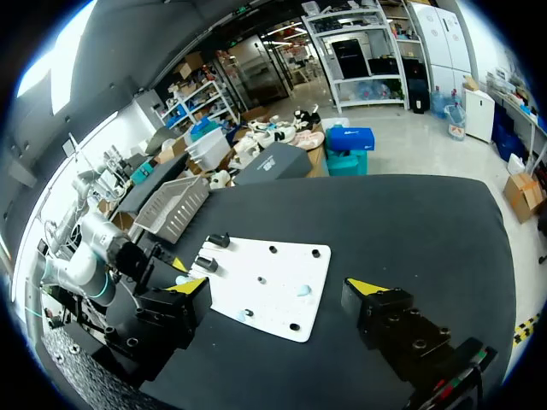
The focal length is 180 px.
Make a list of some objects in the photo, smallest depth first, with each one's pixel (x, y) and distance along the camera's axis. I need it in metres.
1. white board: [273, 288], 0.273 m
2. black plastic part: [211, 265], 0.321 m
3. black plastic part: [221, 241], 0.361 m
4. gray plastic basket: [167, 213], 0.674 m
5. dark gray shoebox: [278, 161], 0.801 m
6. blue shoebox: [341, 138], 1.137 m
7. cardboard box: [179, 147], 1.956 m
8. cardboard box: [259, 113], 2.604 m

